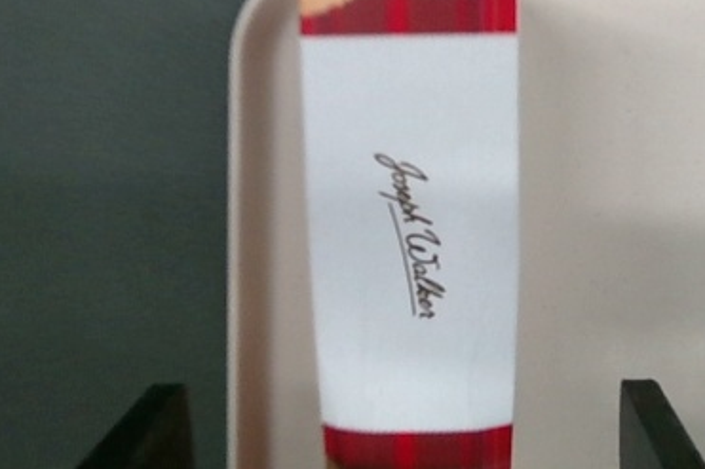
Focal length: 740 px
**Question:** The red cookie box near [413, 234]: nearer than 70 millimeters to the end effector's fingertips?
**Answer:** yes

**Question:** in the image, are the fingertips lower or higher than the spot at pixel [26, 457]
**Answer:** higher

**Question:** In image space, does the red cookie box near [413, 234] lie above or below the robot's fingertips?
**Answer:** above

